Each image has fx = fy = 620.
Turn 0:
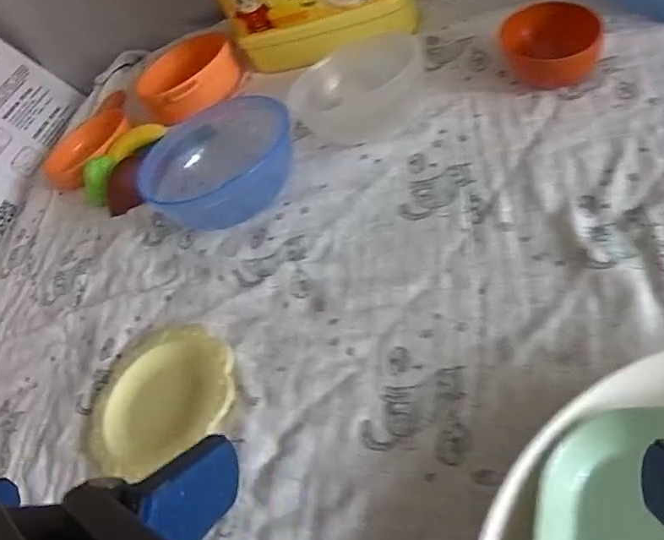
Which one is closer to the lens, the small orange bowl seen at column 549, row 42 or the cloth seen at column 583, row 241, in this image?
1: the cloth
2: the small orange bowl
1: the cloth
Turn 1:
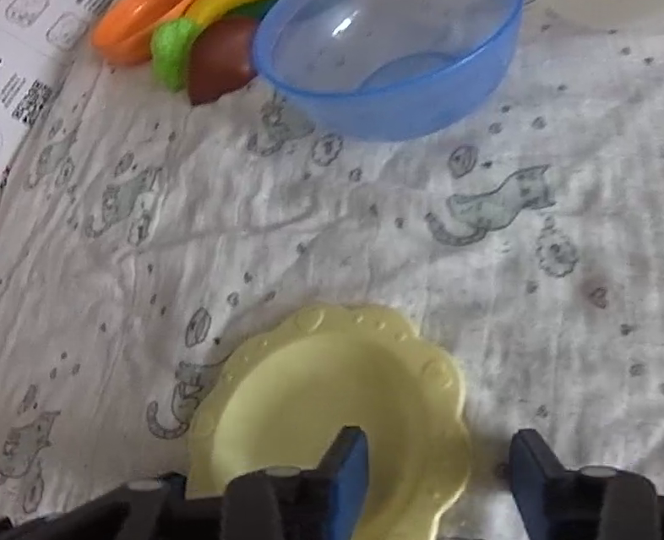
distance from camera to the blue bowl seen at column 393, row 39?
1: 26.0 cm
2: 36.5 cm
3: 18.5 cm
1: 26.0 cm
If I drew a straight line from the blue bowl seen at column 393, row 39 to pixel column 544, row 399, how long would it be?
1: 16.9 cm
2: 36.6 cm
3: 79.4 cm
1: 16.9 cm
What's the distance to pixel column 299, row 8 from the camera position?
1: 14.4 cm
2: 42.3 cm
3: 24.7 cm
3: 24.7 cm
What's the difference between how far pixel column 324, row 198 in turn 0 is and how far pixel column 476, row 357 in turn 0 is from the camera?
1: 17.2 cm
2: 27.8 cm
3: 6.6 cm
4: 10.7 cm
4: 10.7 cm
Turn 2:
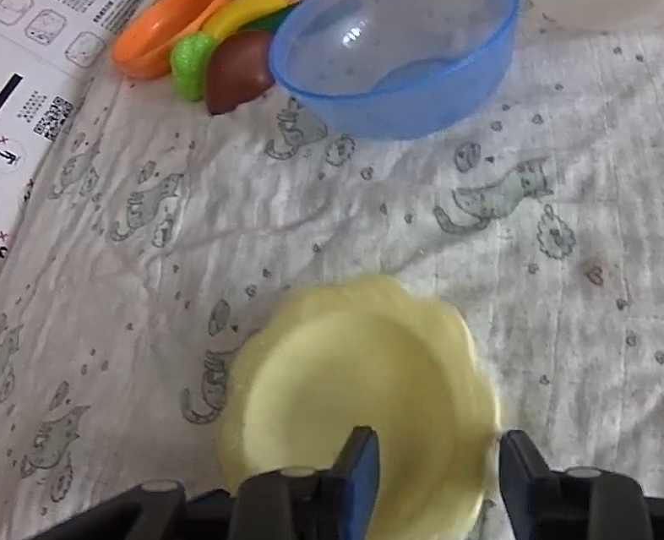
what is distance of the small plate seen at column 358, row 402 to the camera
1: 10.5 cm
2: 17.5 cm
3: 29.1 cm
2: 17.5 cm
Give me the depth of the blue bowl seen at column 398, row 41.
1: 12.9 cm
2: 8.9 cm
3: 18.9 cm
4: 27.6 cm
4: 27.6 cm
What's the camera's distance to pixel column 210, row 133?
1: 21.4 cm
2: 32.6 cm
2: 32.6 cm
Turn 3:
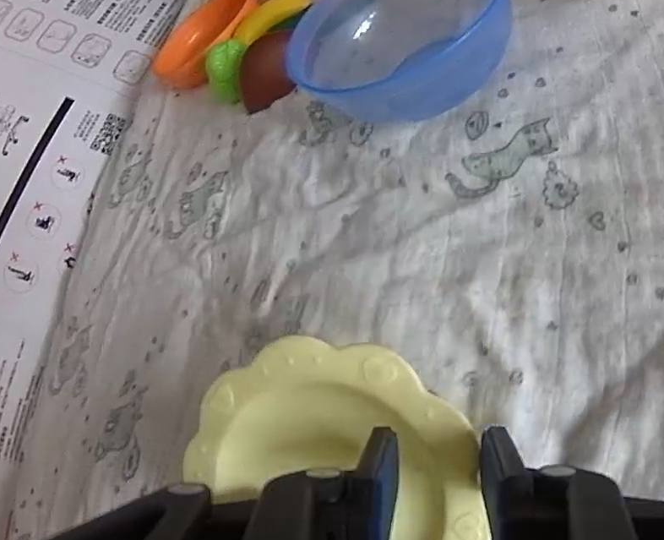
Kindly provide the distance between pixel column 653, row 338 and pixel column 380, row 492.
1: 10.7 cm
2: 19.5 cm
1: 10.7 cm
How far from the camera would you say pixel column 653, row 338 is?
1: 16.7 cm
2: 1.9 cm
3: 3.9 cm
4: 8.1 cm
1: 16.7 cm
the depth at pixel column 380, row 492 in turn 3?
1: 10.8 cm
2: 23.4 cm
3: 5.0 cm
1: 10.8 cm
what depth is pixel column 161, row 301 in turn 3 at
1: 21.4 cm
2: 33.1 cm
2: 33.1 cm
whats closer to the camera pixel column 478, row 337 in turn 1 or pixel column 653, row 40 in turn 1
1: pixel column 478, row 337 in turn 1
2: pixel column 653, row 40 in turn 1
1: pixel column 478, row 337 in turn 1
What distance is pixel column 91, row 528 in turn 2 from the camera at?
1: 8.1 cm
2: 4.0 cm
1: 8.1 cm
